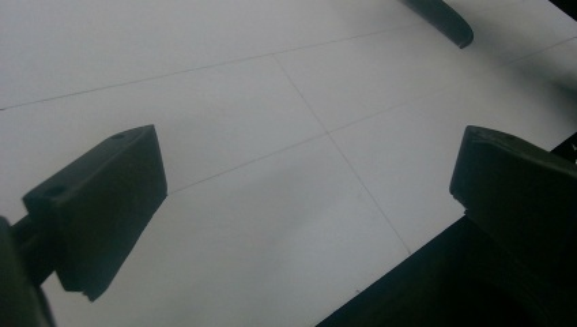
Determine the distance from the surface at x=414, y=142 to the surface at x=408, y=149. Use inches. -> Approx. 0.4 in
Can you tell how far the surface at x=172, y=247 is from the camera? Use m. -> Approx. 0.167 m
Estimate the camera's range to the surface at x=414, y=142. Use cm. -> Approx. 25.9 cm
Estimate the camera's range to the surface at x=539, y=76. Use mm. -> Approx. 374 mm
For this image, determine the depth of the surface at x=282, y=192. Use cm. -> Approx. 20.2 cm
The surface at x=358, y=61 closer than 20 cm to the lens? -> No
